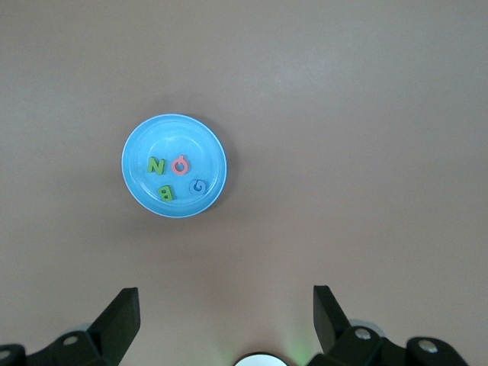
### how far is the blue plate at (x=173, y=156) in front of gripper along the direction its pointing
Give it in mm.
416 millimetres.

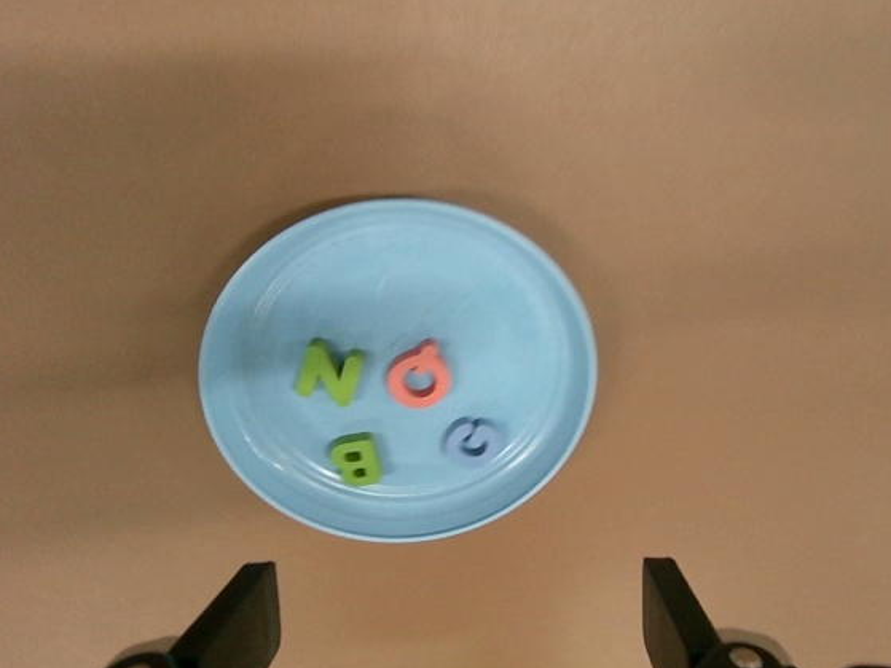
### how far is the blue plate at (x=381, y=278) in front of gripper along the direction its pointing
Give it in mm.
154 millimetres.

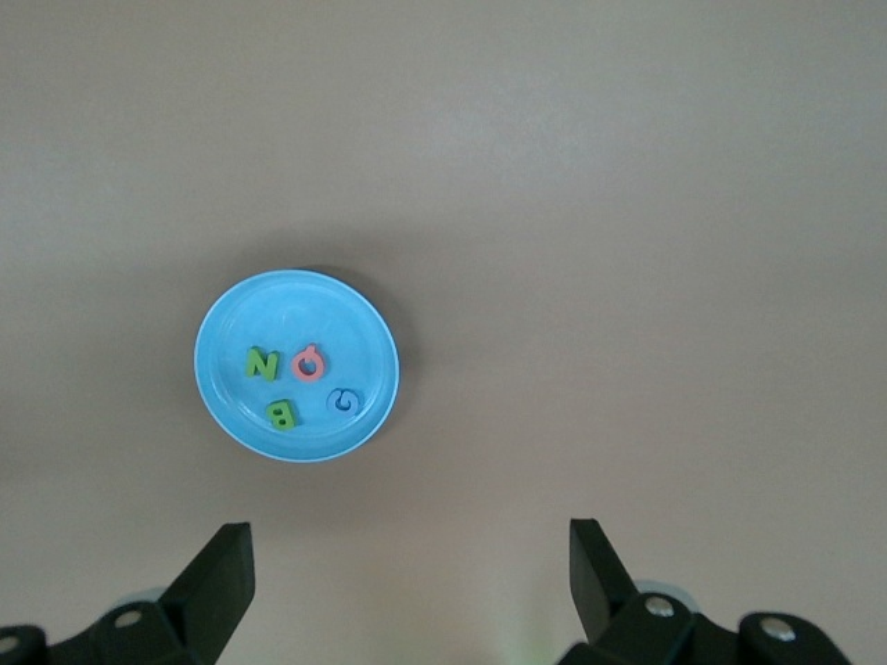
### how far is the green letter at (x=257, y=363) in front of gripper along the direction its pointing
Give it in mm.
372 millimetres.

